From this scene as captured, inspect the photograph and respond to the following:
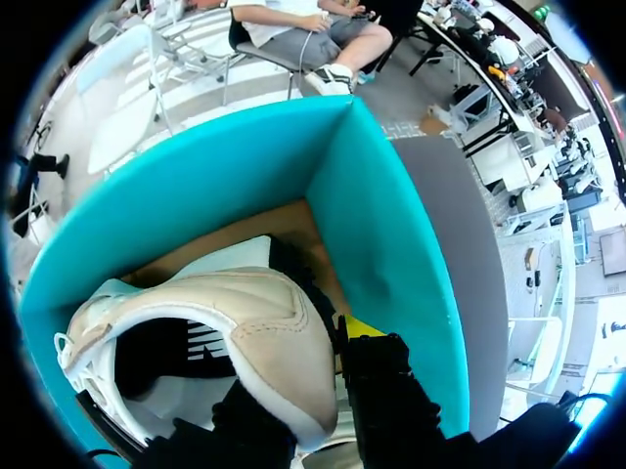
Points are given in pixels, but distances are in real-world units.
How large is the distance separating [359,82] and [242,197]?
1641 millimetres

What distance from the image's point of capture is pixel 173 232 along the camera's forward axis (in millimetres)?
127

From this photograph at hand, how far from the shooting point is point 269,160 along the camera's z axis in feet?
0.341

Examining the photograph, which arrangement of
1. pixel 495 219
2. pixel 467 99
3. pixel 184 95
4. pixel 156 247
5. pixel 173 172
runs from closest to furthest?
1. pixel 173 172
2. pixel 156 247
3. pixel 184 95
4. pixel 467 99
5. pixel 495 219

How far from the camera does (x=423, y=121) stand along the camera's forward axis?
4.160 feet

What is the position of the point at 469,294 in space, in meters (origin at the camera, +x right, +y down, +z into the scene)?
(0.225, 0.086, 0.264)

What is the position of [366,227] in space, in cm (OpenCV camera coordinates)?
(2.2, -0.7, 11.4)

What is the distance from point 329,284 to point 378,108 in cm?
148.3

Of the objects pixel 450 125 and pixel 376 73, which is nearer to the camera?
pixel 450 125

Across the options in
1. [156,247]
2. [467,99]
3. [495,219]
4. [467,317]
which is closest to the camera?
[156,247]

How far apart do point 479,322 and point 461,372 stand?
0.905 ft

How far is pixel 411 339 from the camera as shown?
112mm

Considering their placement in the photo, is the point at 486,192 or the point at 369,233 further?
the point at 486,192

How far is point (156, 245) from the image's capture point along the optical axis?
13.1cm

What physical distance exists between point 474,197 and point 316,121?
1.136 feet

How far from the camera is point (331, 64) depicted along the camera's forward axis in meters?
0.542

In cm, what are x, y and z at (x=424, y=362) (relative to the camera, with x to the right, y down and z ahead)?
(6.2, 7.8, 10.5)

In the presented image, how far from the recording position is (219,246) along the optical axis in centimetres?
17.6

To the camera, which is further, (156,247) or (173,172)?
(156,247)

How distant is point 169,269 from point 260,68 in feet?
5.292

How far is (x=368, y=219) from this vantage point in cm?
10.9

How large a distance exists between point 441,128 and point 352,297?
62.53 inches

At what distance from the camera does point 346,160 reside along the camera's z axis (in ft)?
0.337
